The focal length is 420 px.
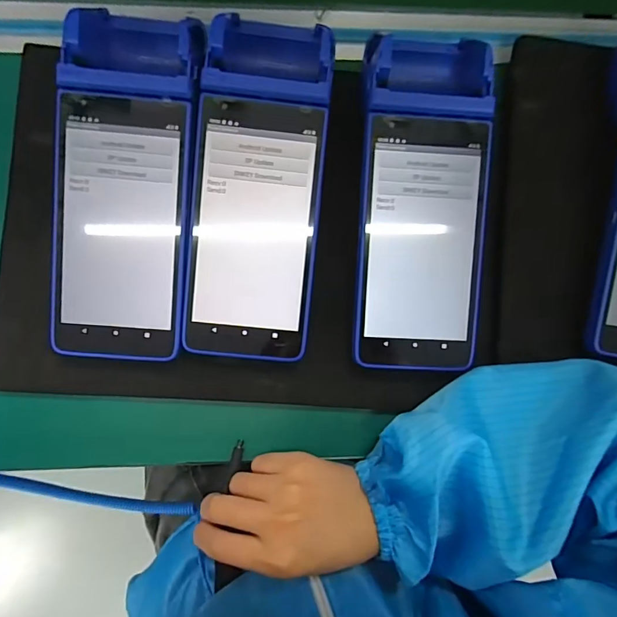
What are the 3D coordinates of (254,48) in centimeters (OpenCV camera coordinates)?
(-3.8, -18.5, 30.1)

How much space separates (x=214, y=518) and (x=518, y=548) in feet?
0.575

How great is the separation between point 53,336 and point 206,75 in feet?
0.618

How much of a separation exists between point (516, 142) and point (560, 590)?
283 mm

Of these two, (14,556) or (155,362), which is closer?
(155,362)

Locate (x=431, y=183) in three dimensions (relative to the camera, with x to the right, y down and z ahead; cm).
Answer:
(7.9, -8.0, 26.7)

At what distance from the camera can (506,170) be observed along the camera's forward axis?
308 millimetres

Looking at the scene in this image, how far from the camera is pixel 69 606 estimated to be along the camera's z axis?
4.718 feet

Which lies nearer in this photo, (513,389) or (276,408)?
(513,389)

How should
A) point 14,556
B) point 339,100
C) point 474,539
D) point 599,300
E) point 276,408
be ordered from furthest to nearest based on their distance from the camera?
1. point 14,556
2. point 276,408
3. point 339,100
4. point 599,300
5. point 474,539

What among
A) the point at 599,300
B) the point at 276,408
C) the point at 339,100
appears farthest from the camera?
the point at 276,408

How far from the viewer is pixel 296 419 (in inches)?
13.02

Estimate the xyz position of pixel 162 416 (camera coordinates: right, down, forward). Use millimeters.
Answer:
(-118, 87, 343)

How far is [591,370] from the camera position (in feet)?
0.884

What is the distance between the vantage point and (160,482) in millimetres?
494

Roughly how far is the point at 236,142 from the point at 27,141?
156 mm

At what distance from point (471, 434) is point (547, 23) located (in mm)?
330

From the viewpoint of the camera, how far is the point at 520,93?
0.305 m

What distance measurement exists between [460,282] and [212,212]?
6.59 inches

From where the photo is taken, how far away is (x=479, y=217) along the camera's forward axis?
0.269 meters

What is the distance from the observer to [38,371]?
292 millimetres

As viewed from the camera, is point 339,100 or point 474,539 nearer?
point 474,539

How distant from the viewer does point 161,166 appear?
0.265 m
